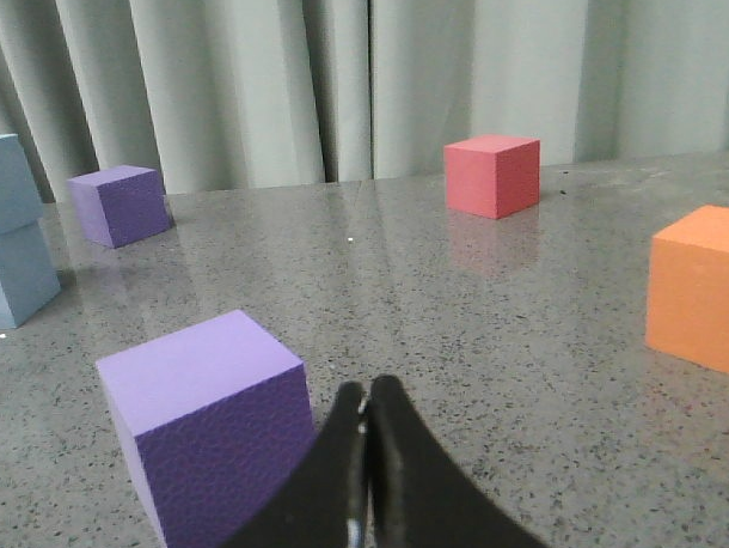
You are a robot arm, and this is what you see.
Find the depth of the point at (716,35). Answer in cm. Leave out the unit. 61.9
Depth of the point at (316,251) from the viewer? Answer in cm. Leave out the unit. 49.1
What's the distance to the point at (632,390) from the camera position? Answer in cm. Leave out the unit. 28.0
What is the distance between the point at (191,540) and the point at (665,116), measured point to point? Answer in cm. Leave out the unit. 66.7
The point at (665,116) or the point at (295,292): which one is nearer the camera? point at (295,292)
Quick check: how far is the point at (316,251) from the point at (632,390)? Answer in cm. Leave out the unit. 27.9
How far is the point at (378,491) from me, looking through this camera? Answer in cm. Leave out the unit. 9.5
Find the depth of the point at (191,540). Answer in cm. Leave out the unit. 20.8
